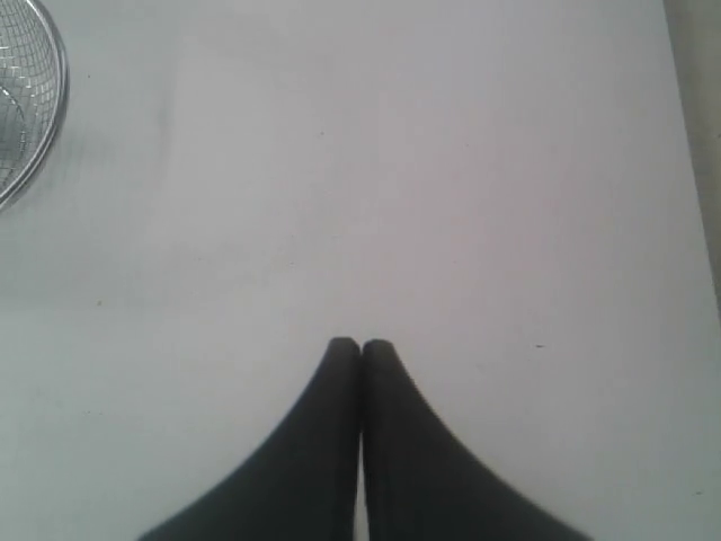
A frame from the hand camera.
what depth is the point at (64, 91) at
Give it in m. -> About 0.328 m from the camera.
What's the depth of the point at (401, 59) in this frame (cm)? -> It's about 42.5 cm away.
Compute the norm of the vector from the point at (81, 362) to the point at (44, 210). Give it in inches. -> Close to 4.1 in.
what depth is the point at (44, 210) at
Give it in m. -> The point at (44, 210) sits about 0.366 m away.
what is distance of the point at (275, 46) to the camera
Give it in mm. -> I'd estimate 418 mm.
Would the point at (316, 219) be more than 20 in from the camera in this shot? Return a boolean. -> false
